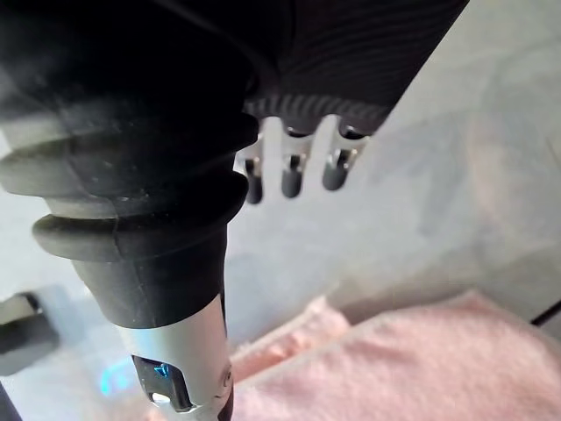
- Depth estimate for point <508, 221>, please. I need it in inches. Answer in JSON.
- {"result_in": 11.4}
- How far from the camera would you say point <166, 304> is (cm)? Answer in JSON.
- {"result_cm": 7.0}
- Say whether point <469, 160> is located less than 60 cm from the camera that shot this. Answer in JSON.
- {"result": true}
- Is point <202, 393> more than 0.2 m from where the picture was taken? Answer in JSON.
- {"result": false}
